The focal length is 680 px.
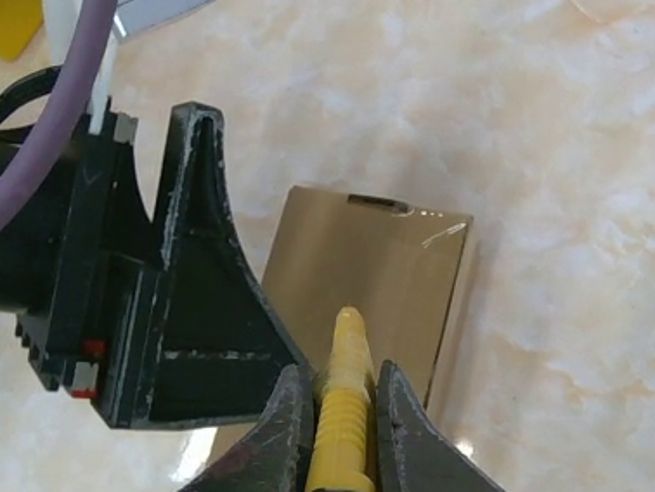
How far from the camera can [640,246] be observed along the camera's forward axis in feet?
1.086

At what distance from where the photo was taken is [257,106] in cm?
42.8

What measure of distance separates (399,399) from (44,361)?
13.5 cm

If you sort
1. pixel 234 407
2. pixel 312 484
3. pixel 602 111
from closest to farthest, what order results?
pixel 312 484
pixel 234 407
pixel 602 111

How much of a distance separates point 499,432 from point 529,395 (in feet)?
0.075

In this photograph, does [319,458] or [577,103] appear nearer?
[319,458]

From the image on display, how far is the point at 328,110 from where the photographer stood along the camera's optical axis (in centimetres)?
41.2

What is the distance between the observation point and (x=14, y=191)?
15.5 centimetres

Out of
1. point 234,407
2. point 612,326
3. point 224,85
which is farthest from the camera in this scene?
point 224,85

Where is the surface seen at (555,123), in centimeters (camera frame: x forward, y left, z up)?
(36.6, -12.4, 6.6)

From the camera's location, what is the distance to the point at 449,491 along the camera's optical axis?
0.264 feet

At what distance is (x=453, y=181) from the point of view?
14.67 inches

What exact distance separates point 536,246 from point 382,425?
0.858ft

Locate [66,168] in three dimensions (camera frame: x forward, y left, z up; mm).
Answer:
(219, 81, 24)

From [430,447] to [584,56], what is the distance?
0.334 m

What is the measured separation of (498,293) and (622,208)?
7.7 centimetres

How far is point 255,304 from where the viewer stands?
0.235 meters

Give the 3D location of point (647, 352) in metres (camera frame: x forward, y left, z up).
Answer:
(0.314, -0.154, -0.051)

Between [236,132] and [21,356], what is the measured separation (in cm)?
18.9

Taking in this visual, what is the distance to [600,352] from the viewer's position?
1.052 ft

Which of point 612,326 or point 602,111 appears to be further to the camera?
point 602,111

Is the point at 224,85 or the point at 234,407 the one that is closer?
the point at 234,407

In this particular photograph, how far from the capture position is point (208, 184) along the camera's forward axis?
21.3cm
